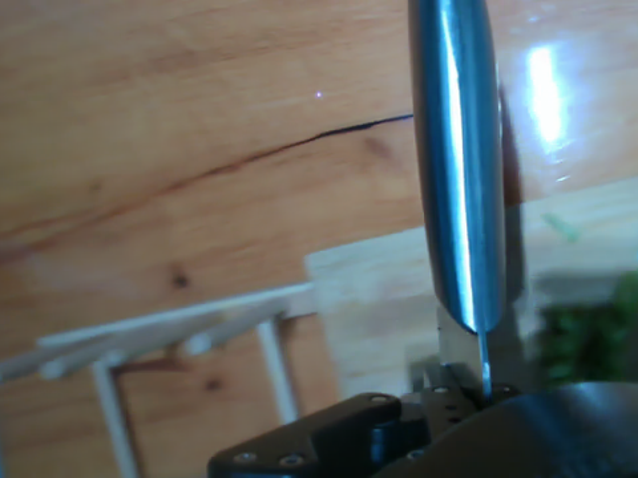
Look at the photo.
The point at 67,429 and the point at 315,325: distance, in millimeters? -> approximately 217 millimeters
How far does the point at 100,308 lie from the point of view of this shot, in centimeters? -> approximately 43.1 centimeters
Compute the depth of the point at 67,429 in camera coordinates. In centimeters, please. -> approximately 45.3 centimeters
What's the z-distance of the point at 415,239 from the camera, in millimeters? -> approximately 326 millimeters
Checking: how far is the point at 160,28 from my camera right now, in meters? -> approximately 0.391 meters
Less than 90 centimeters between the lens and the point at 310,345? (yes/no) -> yes
